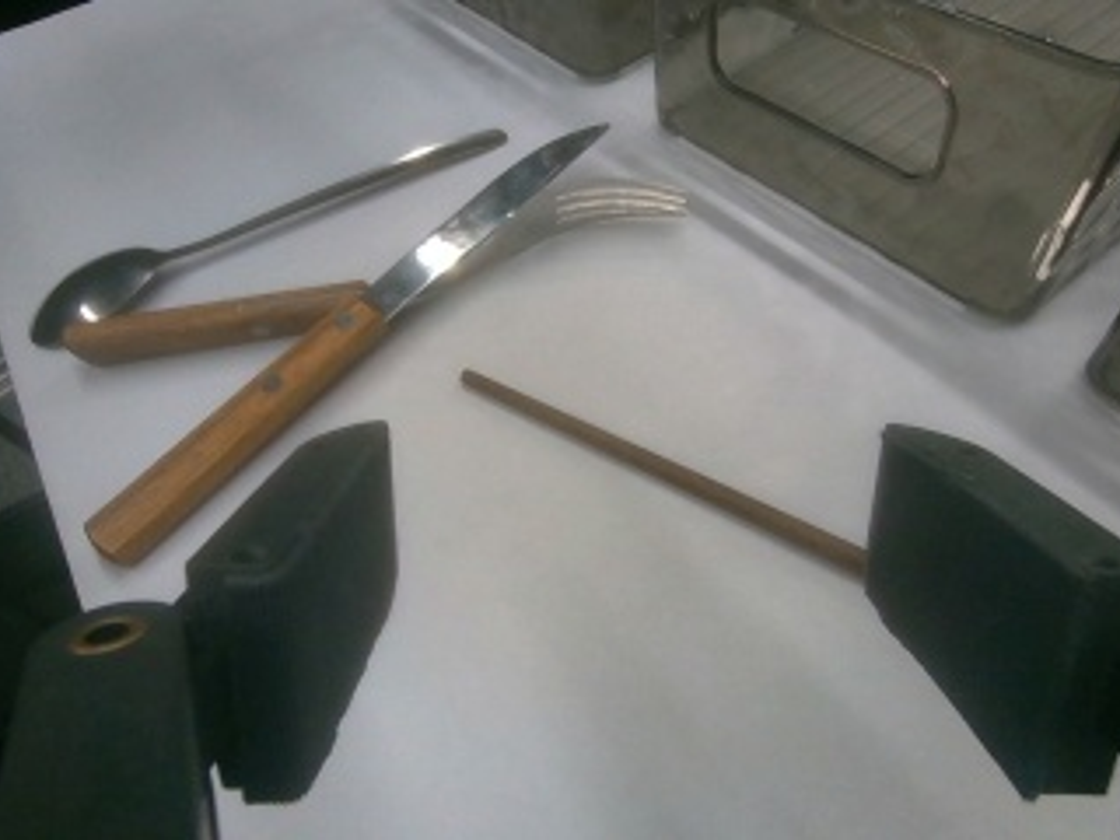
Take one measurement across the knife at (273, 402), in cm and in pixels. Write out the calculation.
Physical span ≈ 20.1 cm
Edges: (99, 552), (596, 126)
Span in pixels = √((596 - 99)² + (552 - 126)²) = 655 px
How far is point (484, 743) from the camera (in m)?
0.17
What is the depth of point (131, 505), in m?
0.20
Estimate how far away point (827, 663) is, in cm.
16.6
